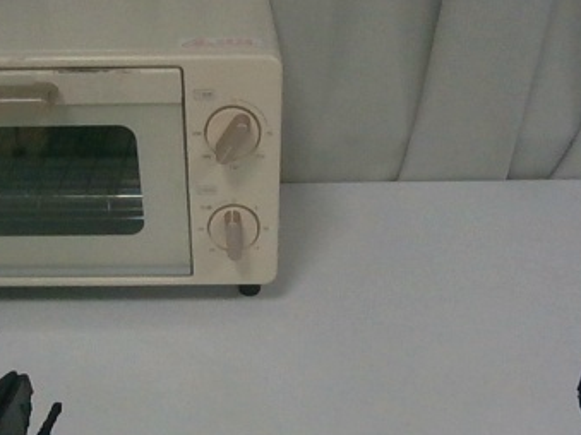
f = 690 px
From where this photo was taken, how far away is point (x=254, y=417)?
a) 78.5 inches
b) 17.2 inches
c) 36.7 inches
b) 17.2 inches
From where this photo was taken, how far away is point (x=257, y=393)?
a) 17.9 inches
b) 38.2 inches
a) 17.9 inches
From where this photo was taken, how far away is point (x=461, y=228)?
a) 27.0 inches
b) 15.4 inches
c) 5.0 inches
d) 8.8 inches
a) 27.0 inches
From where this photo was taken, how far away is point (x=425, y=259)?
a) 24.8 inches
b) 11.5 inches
a) 24.8 inches
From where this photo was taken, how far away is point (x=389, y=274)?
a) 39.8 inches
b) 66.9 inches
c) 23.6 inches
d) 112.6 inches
c) 23.6 inches
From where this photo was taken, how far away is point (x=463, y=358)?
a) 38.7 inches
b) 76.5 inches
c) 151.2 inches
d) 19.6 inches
d) 19.6 inches
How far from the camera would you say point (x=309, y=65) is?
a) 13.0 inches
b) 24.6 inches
b) 24.6 inches
